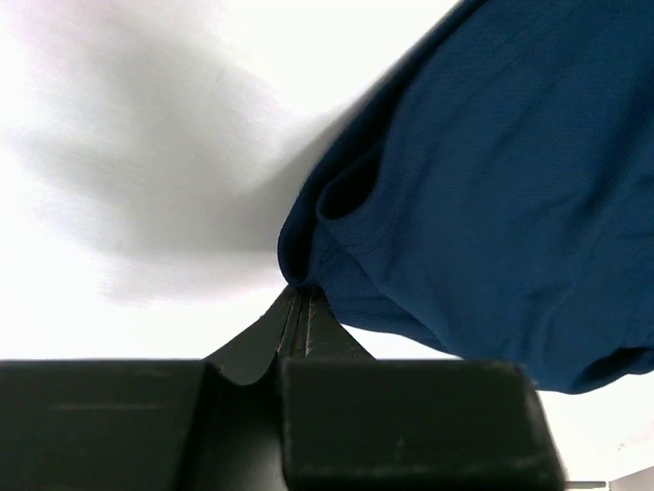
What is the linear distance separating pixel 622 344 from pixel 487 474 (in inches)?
11.39

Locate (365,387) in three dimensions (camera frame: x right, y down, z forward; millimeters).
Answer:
(4, 11, 33)

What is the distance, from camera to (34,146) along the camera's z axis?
11.8cm

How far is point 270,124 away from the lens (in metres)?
0.124

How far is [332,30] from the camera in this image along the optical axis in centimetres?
10.7

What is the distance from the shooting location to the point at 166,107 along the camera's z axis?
0.379 ft

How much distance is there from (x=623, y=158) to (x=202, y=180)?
15.9 cm

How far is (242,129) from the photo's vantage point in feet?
0.406

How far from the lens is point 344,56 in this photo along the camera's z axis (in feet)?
0.369

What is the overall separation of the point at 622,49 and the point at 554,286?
0.112 metres

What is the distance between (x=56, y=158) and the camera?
0.122 m

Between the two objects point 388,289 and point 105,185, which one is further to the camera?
point 388,289

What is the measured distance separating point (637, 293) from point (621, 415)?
0.276 meters

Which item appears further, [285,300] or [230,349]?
[285,300]

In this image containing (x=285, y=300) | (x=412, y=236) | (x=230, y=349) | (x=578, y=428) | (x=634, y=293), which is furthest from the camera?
(x=578, y=428)

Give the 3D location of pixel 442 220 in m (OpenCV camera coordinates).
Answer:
(0.048, -0.011, 0.156)

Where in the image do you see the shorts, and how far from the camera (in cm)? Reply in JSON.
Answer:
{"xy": [460, 195], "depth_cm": 15.1}

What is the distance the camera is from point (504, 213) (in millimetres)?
162
